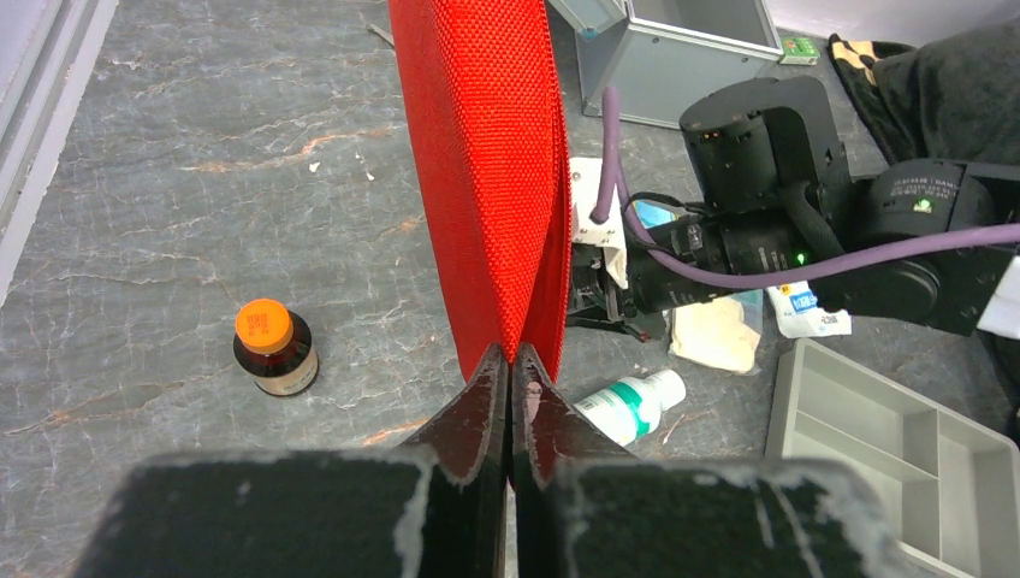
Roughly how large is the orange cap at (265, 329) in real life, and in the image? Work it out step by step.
True size ≈ 3.1 cm
Opposite edges: (251, 301), (276, 351)
Apparent size = √((276 − 251)² + (351 − 301)²) = 56 px
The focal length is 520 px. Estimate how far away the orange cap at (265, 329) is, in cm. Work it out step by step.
Depth = focal length × true size / apparent size = 520 × 3.1 / 56 = 28.8 cm
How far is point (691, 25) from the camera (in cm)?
62.1
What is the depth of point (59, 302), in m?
0.356
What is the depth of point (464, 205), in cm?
13.3
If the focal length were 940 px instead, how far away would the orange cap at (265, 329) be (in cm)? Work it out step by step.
Depth = focal length × true size / apparent size = 940 × 3.1 / 56 = 52.0 cm
